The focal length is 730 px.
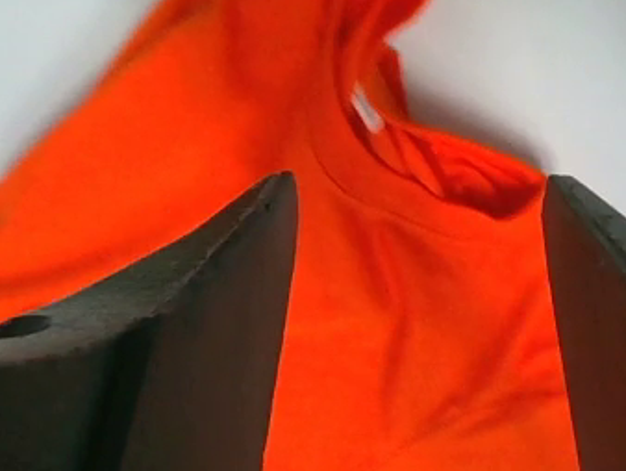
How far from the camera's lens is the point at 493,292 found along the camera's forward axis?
359 mm

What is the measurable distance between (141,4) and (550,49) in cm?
20.4

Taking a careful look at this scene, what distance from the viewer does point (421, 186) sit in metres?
0.35

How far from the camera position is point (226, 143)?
1.238 feet

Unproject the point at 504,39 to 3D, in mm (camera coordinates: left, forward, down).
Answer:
(-88, 320, -90)

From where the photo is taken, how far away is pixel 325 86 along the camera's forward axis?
1.148 feet

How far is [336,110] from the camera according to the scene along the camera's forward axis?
350 millimetres

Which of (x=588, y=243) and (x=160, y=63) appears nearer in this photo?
(x=588, y=243)

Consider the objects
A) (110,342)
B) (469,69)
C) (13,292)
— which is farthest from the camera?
(13,292)

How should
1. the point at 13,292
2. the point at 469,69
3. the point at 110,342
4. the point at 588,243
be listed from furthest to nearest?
the point at 13,292 > the point at 469,69 > the point at 588,243 > the point at 110,342

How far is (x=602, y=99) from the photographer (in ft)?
1.03

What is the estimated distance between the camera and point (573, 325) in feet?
0.39

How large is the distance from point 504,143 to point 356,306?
0.12 meters

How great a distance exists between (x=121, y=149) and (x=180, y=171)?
1.35 inches

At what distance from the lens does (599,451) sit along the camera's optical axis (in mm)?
108

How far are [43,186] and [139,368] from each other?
14.46 inches

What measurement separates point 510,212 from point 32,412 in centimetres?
30.8

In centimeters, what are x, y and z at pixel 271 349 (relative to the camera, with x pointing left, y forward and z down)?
(0.7, 13.2, 2.0)

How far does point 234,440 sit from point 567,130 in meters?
0.26

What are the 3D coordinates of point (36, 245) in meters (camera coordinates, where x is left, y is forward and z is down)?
(0.153, 0.431, 0.004)

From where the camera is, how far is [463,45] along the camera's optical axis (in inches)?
12.85

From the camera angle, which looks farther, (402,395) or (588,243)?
(402,395)
